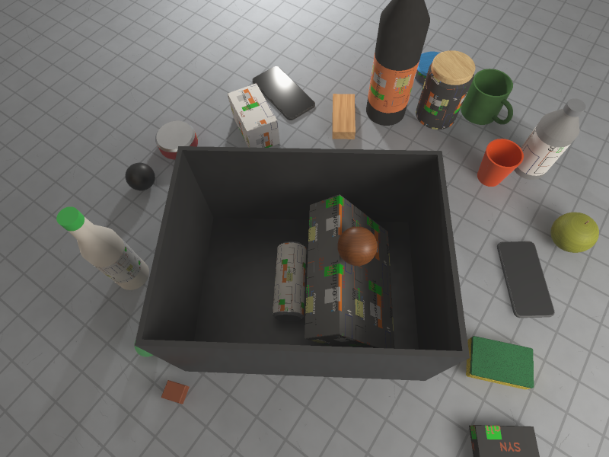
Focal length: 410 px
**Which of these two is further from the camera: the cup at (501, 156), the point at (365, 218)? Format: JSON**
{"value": "cup at (501, 156)"}

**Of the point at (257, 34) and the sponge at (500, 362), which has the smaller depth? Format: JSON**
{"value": "sponge at (500, 362)"}

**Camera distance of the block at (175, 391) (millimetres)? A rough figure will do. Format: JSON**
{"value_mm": 663}

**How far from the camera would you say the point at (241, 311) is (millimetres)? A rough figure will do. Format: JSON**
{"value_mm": 739}

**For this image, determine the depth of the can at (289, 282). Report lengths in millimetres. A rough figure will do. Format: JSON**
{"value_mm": 706}

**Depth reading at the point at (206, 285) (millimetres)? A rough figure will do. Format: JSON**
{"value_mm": 763}

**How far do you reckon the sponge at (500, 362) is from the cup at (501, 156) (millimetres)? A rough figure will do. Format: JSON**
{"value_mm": 404}

